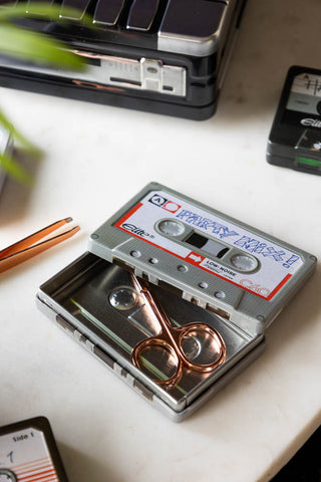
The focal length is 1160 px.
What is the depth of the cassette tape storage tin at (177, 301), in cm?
57.4
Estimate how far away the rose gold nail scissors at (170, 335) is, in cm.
55.8
